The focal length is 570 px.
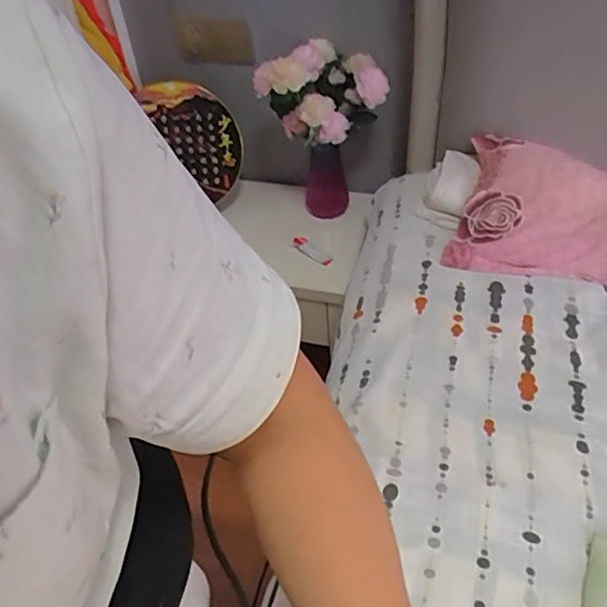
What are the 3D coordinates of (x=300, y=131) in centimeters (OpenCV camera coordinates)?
(-0.5, -35.9, 119.8)

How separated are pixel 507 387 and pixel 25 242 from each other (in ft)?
2.52

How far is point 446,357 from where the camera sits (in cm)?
86.6

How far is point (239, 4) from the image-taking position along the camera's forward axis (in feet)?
4.17

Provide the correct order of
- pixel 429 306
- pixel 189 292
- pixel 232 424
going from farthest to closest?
pixel 429 306 → pixel 232 424 → pixel 189 292

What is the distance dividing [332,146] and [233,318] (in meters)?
1.03

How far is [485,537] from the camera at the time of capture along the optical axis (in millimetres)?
666

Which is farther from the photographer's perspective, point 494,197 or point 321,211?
point 321,211

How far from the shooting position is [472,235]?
1.01 metres

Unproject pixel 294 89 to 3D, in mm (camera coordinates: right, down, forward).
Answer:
(-16, -397, 1066)

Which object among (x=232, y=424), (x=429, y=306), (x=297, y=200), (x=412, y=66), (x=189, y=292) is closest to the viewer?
(x=189, y=292)

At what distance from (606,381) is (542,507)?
0.789 feet

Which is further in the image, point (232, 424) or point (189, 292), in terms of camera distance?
point (232, 424)

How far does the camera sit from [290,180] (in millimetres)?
1363

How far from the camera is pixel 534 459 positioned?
0.74m

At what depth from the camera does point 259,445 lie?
323 millimetres

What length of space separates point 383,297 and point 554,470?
0.37m

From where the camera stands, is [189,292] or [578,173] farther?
[578,173]

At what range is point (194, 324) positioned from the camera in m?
0.24

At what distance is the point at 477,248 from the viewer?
1.00m

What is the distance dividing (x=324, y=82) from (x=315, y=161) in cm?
17.2

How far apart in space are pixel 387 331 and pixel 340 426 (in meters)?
0.60

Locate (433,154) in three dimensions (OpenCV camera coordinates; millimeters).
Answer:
(258, -296, 1140)
